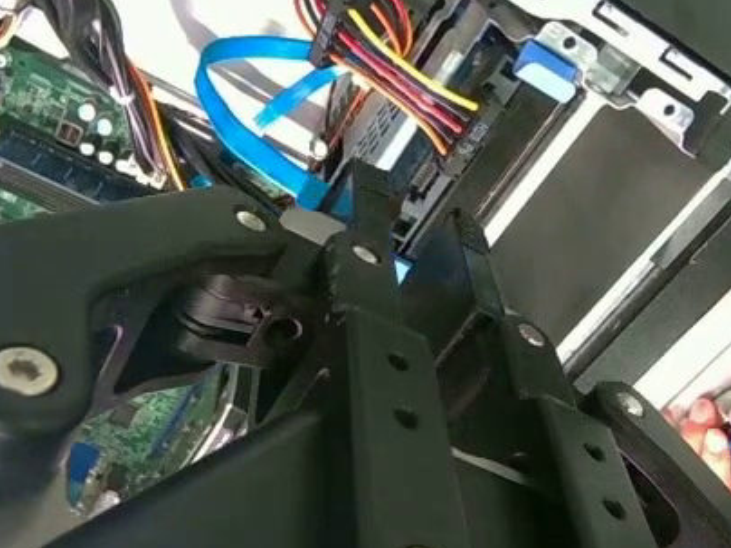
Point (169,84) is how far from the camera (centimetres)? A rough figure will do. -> 35 centimetres
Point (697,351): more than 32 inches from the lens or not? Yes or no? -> no
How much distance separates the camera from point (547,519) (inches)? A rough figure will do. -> 3 inches
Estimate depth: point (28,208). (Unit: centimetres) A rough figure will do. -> 37 centimetres
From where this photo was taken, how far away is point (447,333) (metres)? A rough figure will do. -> 0.13 metres
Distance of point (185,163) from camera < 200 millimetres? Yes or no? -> no
